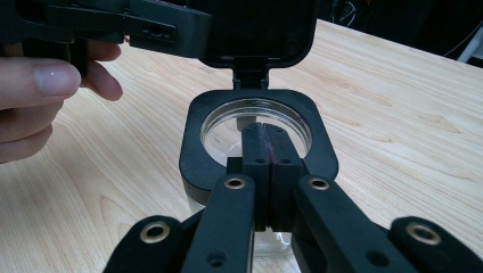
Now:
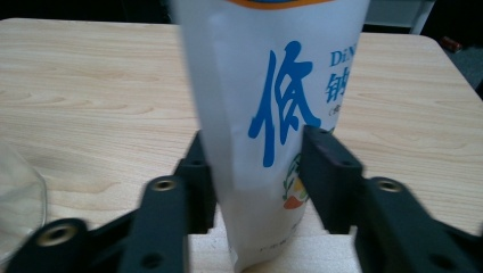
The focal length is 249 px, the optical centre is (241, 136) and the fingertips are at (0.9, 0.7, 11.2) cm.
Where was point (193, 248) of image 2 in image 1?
out of view
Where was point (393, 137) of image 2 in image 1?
out of view
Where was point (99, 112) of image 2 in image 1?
[330, 120]
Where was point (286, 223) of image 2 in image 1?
out of view
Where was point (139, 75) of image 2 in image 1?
[367, 92]
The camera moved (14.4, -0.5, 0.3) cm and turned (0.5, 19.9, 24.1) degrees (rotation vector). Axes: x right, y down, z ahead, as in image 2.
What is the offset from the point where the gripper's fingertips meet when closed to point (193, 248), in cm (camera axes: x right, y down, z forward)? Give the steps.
Same point in image 1: out of view, so can't triangulate
Depth by eye ~ 16.1 cm
Right of the camera = (x - centre x) * depth / focal length = (193 - 241) * 16.1 / 249 = -3.1 cm
Down from the camera = (y - centre y) * depth / focal length = (248 - 136) * 16.1 / 249 = 7.2 cm
From the fingertips = (right, down, depth) - fingertips = (-3.1, 7.2, 16.1) - (0.9, 0.7, 11.2) = (-4.0, 6.5, 4.9) cm
Between the fingers? no
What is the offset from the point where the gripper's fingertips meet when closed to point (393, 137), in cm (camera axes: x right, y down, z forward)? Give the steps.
Same point in image 1: out of view, so can't triangulate
Depth by eye ~ 22.3 cm
Right of the camera ~ 13.8 cm
Down from the camera ~ 0.1 cm
From the fingertips = (right, down, depth) - fingertips = (13.8, 0.1, 22.3) - (0.9, 0.7, 11.2) = (12.9, -0.6, 11.1) cm
Between the fingers? no
